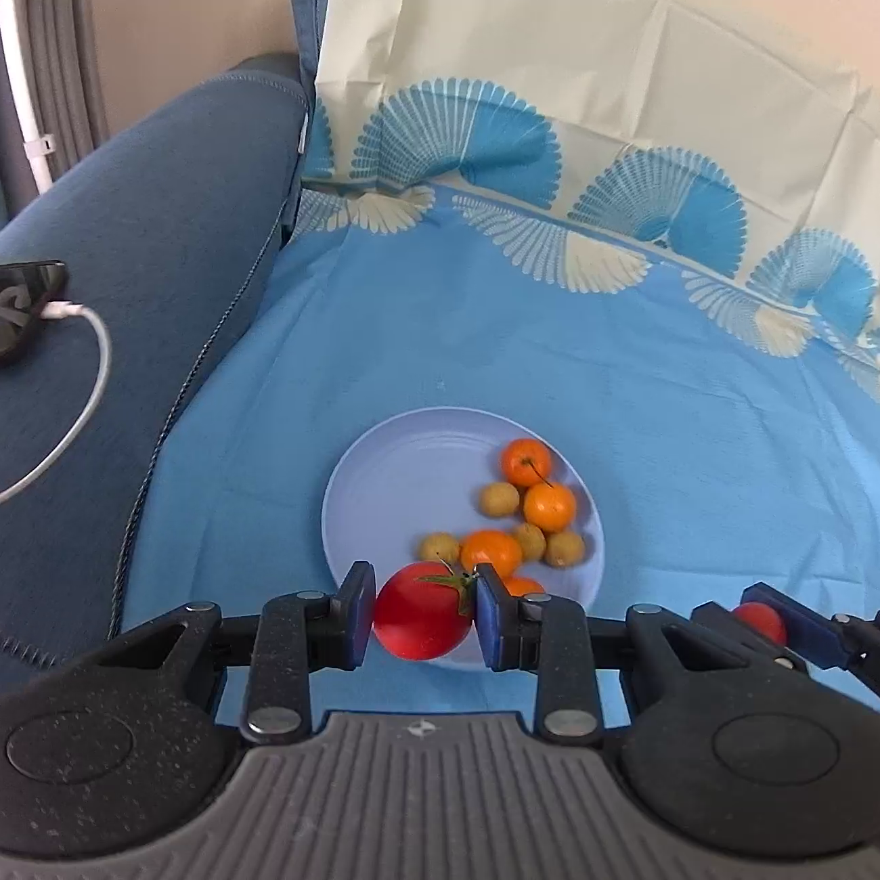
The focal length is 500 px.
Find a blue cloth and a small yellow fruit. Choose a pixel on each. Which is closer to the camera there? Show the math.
Blue cloth: pixel (731, 466), depth ≈ 42.2 cm
Small yellow fruit: pixel (498, 499), depth ≈ 34.5 cm
Compare the depths: 34.5 < 42.2
Answer: small yellow fruit
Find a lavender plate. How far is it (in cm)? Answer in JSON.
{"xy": [411, 478], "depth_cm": 35.5}
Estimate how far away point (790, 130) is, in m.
0.431
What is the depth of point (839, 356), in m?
0.566
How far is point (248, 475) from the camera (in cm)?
33.7
